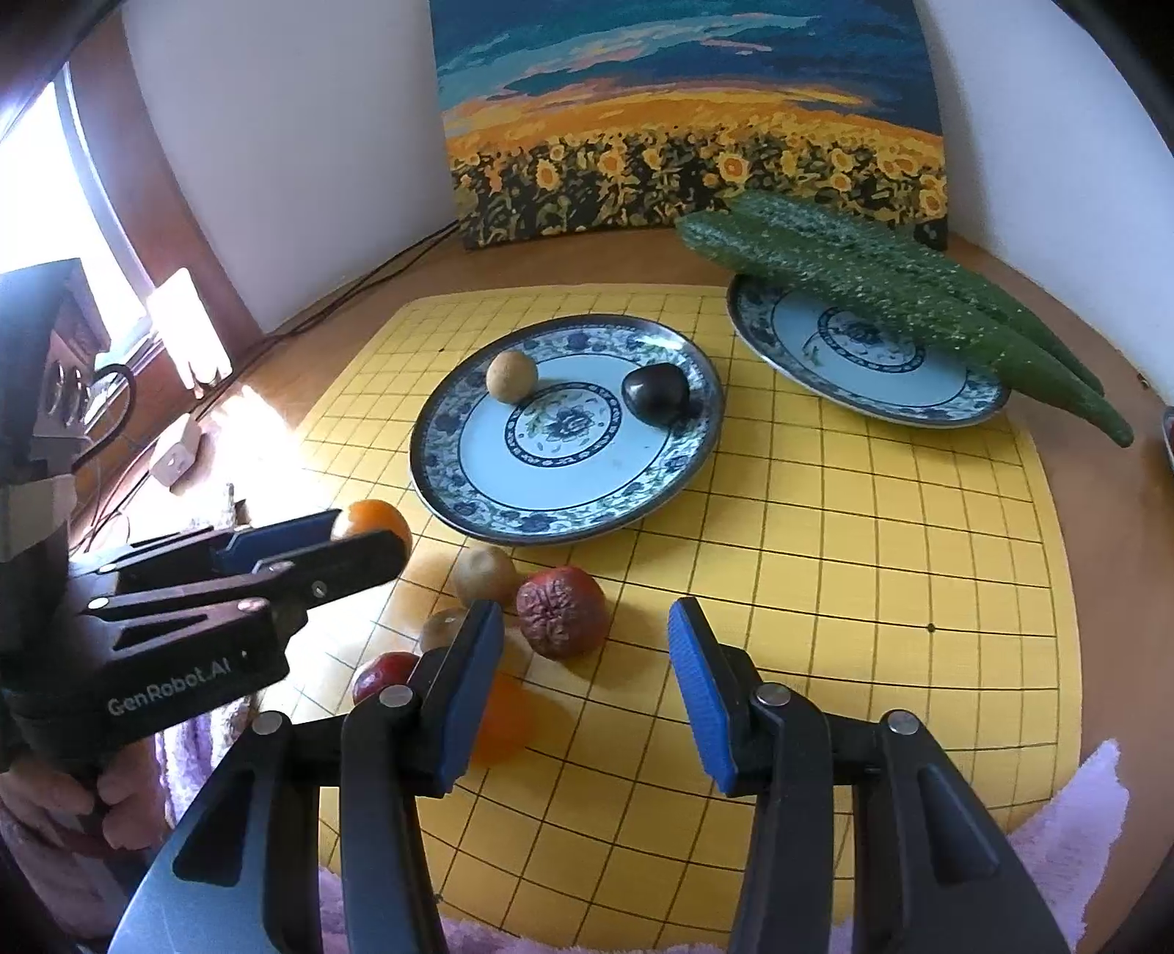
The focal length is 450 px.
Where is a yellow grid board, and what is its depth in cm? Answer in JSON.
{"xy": [882, 568], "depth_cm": 14.2}
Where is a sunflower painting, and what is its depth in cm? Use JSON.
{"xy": [609, 114], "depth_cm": 30.1}
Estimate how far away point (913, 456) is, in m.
0.166
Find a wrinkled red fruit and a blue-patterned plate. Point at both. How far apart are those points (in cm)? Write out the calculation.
Wrinkled red fruit: at (560, 604), depth ~ 13.2 cm
Blue-patterned plate: at (564, 465), depth ~ 19.6 cm
Difference across the image ~ 4.5 cm
Depth difference = 19.6 - 13.2 = 6.4 cm
Straight-line distance = sqrt(difference across the image**2 + depth difference**2) = sqrt(4.5**2 + 6.4**2) = 7.8 cm
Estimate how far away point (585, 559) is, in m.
0.171
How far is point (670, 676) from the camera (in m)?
0.138
